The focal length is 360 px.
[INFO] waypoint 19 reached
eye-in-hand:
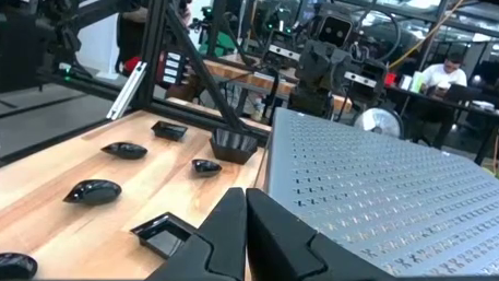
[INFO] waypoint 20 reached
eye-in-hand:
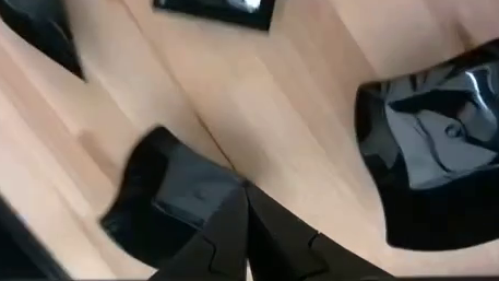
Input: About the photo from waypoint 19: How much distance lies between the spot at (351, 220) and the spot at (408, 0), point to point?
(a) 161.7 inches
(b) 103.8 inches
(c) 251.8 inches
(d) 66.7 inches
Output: a
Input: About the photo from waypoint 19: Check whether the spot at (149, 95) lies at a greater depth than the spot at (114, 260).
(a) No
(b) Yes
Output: b
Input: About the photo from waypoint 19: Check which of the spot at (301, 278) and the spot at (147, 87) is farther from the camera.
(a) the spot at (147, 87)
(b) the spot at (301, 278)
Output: a
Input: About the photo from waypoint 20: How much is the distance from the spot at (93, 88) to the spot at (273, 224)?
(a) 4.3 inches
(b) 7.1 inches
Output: b
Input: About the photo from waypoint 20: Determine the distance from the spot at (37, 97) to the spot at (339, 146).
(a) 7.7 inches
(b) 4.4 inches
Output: a
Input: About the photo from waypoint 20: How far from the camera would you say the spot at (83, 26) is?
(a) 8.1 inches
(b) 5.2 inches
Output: a
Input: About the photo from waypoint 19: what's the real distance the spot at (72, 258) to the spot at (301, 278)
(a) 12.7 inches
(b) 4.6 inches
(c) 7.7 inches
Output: a
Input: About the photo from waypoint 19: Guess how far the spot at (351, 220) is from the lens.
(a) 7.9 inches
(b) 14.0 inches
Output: a
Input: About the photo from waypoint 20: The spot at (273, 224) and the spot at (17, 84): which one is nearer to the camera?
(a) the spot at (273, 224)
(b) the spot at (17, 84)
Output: a
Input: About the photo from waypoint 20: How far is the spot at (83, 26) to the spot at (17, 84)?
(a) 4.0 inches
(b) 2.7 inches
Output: b
